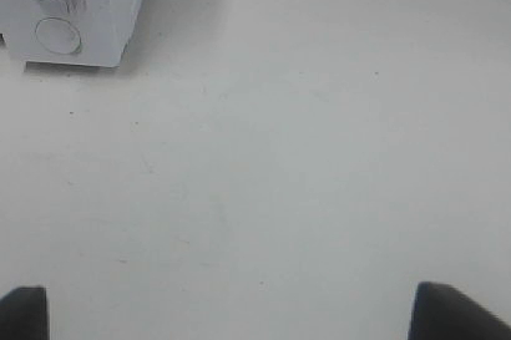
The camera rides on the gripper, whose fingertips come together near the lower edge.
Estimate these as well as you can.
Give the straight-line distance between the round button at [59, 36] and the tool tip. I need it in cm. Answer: 43.3
